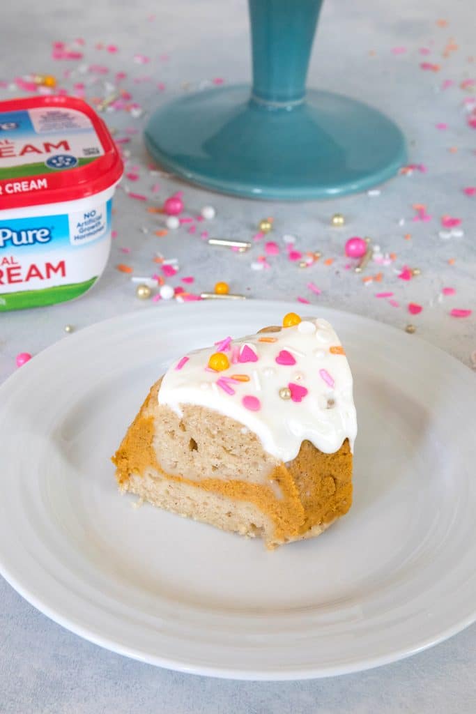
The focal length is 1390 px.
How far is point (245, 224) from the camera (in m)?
0.799
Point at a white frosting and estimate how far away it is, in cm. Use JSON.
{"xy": [267, 383], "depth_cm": 54.6}
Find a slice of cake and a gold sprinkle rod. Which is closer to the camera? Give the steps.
Slice of cake: pixel (249, 435), depth ≈ 54.0 cm
Gold sprinkle rod: pixel (221, 296), depth ≈ 71.8 cm
Comparison: 54.0 < 71.8
Closer to the camera: slice of cake
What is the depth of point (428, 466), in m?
0.583
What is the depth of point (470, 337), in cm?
70.1
